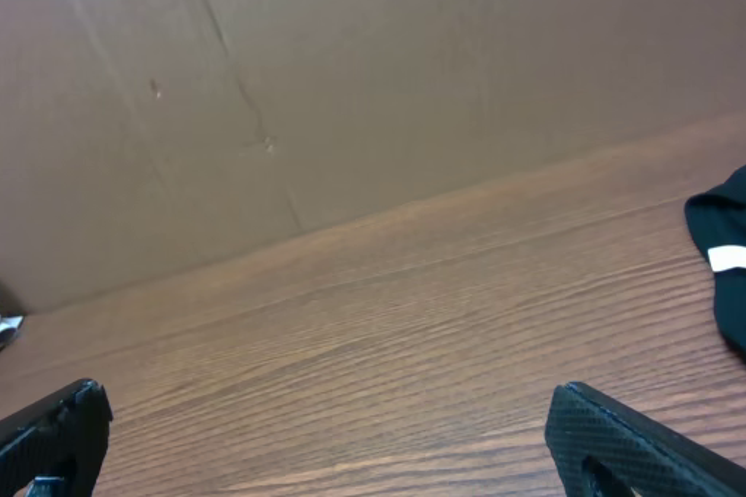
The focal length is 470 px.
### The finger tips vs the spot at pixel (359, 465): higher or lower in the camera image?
higher

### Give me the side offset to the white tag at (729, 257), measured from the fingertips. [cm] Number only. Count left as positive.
-29.4

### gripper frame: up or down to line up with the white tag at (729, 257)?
down

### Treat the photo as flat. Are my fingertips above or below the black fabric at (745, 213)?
below

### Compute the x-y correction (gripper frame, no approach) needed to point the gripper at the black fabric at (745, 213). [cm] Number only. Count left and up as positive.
(-33.2, -7.0)

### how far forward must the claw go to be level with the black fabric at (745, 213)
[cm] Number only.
27.8

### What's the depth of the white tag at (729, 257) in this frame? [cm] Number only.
34.4

